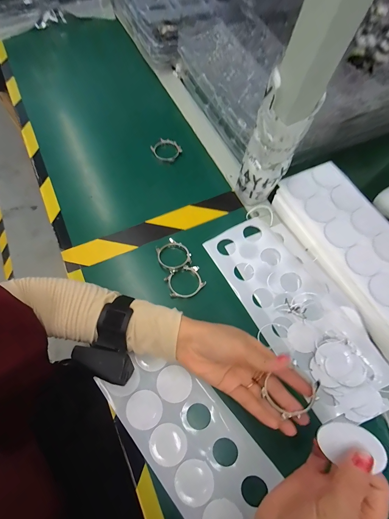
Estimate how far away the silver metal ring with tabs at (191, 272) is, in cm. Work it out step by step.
Endpoints: (166, 281), (206, 281)
Actual size: about 5.7 cm
Size in pixels = 206 - 166 = 40 px
Focal length: about 240 px
Depth = focal length * actual size / size in pixels = 240 * 5.7 / 40 = 34.2 cm
